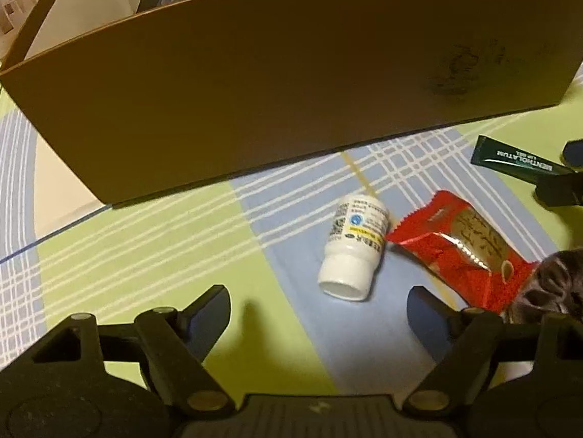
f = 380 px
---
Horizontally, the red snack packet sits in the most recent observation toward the right.
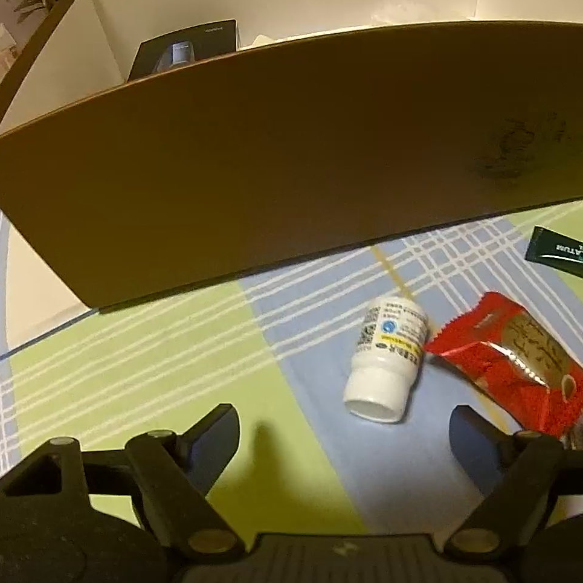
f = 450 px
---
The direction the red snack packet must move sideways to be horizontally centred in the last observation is left.
